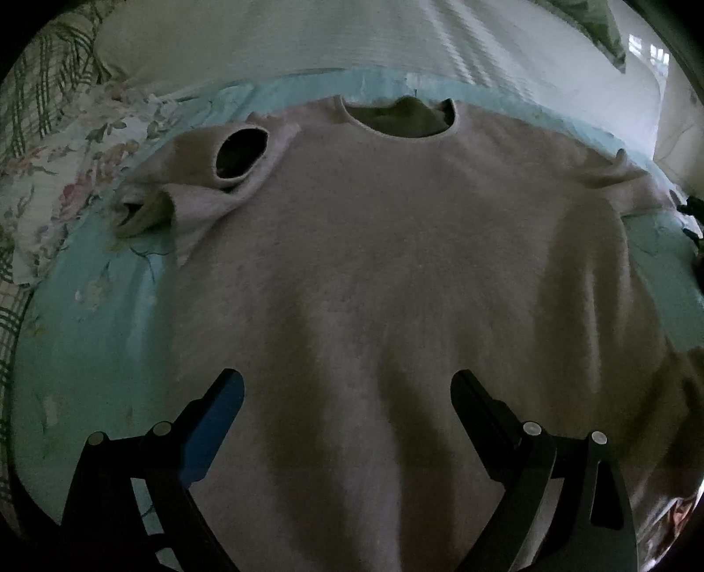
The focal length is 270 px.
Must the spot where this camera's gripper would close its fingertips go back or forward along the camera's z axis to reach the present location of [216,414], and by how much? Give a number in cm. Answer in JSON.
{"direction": "back", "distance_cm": 5.1}

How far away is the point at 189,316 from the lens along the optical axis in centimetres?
15.5

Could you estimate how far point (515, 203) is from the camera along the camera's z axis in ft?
0.643

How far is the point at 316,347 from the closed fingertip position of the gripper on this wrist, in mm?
21

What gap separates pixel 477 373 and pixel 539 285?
83 mm

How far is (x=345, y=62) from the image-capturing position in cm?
34.5

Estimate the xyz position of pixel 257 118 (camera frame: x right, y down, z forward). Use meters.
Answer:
(-0.109, -0.214, 0.266)

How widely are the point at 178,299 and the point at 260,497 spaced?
136 mm

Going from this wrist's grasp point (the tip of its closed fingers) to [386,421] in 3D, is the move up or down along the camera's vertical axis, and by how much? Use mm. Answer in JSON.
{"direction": "down", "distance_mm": 26}

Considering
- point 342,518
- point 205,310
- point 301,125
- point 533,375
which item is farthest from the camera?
point 301,125

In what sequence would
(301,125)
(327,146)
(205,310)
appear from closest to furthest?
(205,310) < (327,146) < (301,125)

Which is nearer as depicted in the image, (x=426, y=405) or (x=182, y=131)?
(x=426, y=405)

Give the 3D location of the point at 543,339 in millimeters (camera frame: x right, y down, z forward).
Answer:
(120, 26, 135)

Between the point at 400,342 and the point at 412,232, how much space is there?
79mm

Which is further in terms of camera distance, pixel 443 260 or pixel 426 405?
pixel 443 260

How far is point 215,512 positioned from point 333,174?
0.829 feet

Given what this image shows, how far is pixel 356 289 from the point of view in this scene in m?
0.159

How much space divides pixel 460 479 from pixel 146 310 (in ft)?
0.741

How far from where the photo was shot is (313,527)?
3.82 inches

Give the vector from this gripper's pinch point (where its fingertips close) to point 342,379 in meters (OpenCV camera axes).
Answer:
(-0.002, 0.007, 0.002)

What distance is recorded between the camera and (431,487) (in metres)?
0.105

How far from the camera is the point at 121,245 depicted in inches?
8.12

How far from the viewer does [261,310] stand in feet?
0.507

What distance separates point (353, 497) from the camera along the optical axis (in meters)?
0.104

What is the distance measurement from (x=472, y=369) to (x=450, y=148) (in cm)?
22.1

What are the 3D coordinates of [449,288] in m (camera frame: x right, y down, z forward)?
(0.061, -0.005, 0.157)

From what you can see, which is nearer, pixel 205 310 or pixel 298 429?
pixel 298 429
